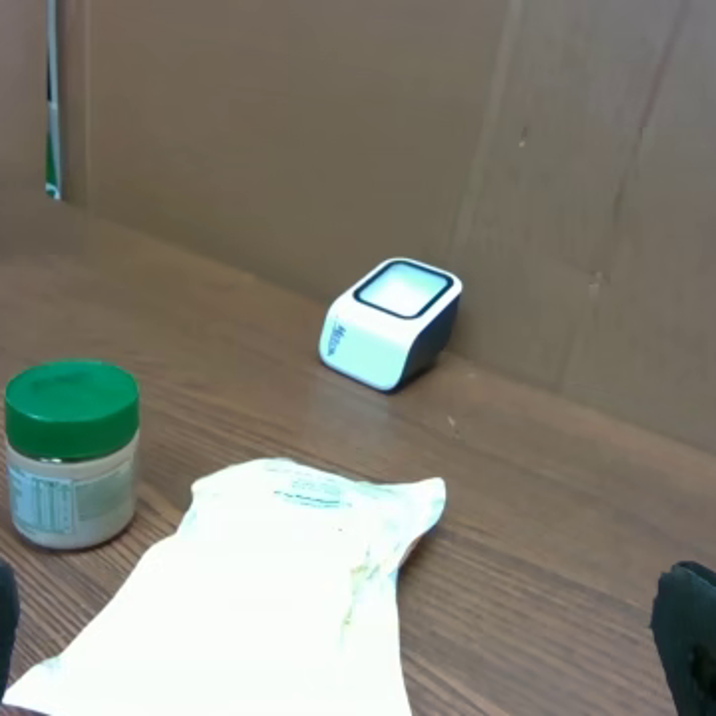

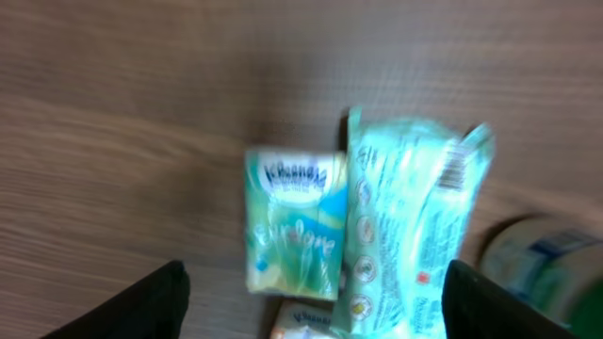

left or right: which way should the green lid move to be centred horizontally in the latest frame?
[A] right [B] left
[B]

